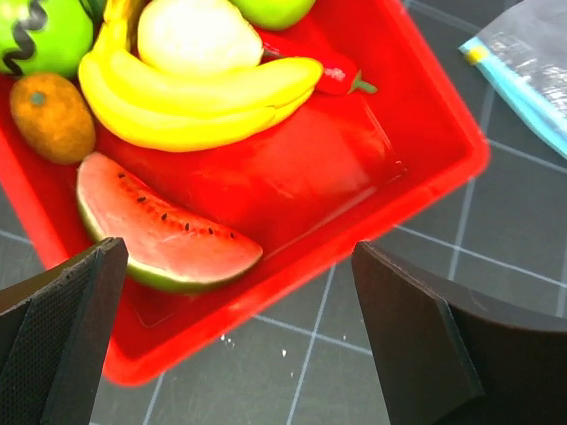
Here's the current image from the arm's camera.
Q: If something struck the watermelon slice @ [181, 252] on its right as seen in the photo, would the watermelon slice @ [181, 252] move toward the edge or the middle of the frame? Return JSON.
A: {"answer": "the edge"}
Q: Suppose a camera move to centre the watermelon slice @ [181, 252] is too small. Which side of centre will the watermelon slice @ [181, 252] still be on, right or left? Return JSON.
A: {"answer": "left"}
